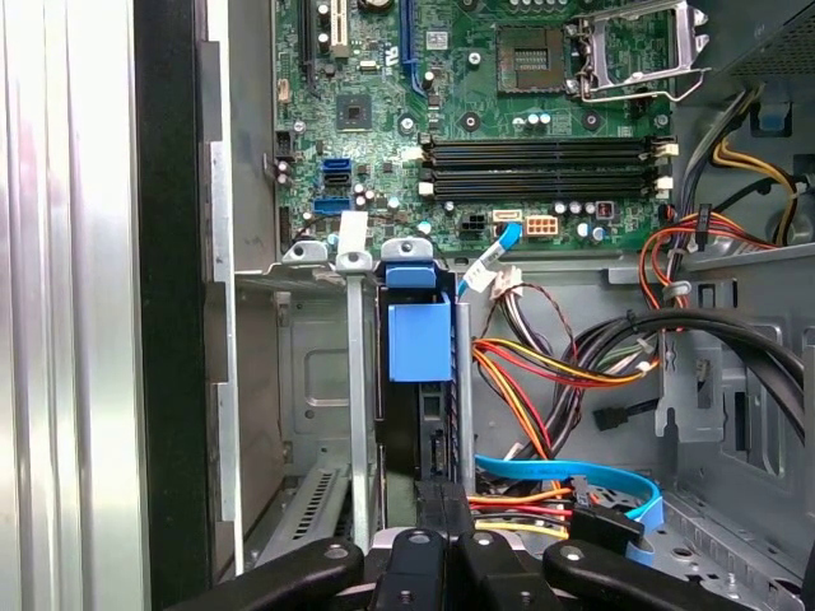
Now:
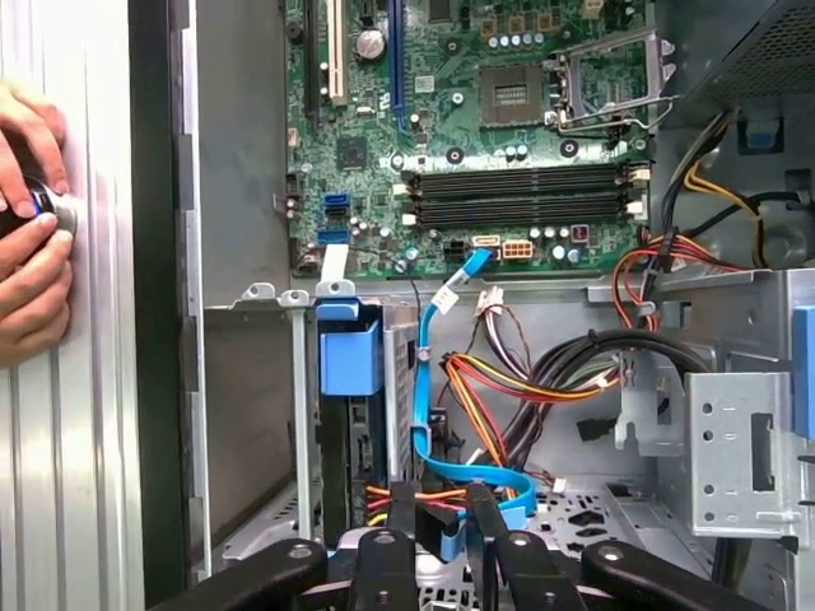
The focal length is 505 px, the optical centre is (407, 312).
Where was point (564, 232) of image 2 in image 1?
[590, 208]
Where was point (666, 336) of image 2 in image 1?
[720, 315]
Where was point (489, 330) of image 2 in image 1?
[511, 313]
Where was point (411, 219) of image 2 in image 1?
[429, 188]
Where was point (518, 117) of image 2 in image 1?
[540, 84]
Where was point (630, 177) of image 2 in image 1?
[658, 152]
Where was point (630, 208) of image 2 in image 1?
[661, 183]
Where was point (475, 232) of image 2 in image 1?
[493, 206]
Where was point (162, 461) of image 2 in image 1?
[180, 475]
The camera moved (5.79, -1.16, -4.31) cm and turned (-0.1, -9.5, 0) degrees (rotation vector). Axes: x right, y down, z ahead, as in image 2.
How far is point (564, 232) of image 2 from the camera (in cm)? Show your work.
In image 1: (590, 208)
Lens distortion: small
With the camera's turn undone = (590, 208) rotated by (0.1, 9.5, 0) degrees = (692, 199)
Disparity in x = 692 − 564 = 128 px
Pixels from centre = 692 − 407 = 285 px
Depth = (focal length × move right − pixels from centre × move ahead) ÷ disparity = (505 × 5.79 − 285 × (-4.31)) ÷ 128 = (2923.95 − (-1228.35)) ÷ 128 = 4152.3 ÷ 128 = 32.4 cm
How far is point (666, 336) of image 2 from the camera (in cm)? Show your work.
In image 1: (720, 315)
Lens distortion: small
With the camera's turn undone = (720, 315) rotated by (0.1, 9.5, 0) degrees = (851, 314)
Disparity in x = 851 − 666 = 185 px
Pixels from centre = 851 − 407 = 444 px
Depth = (focal length × move right − pixels from centre × move ahead) ÷ disparity = (505 × 5.79 − 444 × (-4.31)) ÷ 185 = (2923.95 − (-1913.64)) ÷ 185 = 4837.59 ÷ 185 = 26.1 cm
